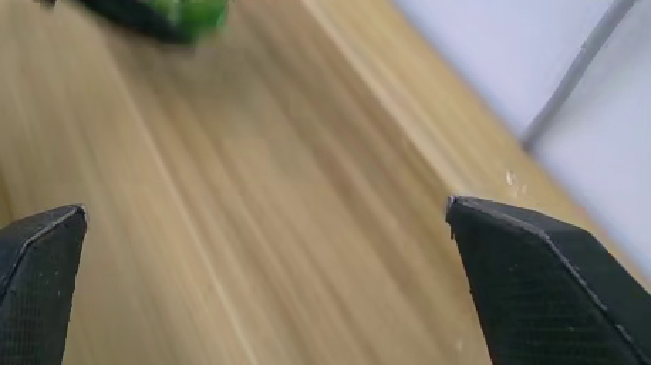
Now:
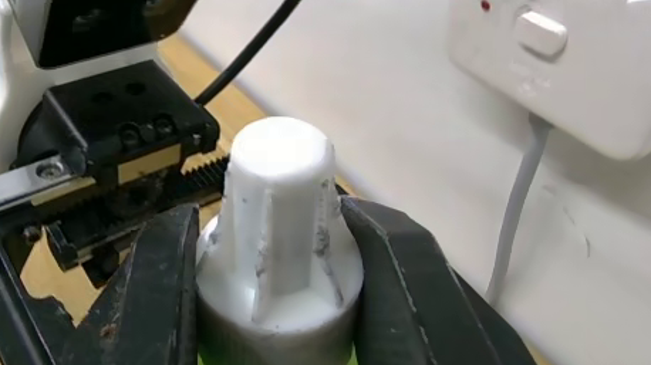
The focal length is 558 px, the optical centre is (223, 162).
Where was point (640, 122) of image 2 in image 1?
out of view
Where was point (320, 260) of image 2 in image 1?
moved
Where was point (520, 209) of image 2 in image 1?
[608, 31]
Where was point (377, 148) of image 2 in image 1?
out of view
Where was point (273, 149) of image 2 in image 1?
moved
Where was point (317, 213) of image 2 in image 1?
moved
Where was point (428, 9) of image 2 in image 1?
out of view
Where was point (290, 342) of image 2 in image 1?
moved
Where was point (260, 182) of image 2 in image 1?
moved
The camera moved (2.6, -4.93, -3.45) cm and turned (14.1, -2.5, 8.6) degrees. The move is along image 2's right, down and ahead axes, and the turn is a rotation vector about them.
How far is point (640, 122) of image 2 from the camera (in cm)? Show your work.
In image 1: out of view, so can't triangulate
Depth by eye ≈ 18.0 cm
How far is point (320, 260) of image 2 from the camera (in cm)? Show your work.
In image 1: it moved, so can't triangulate
Depth by eye ≈ 7.8 cm
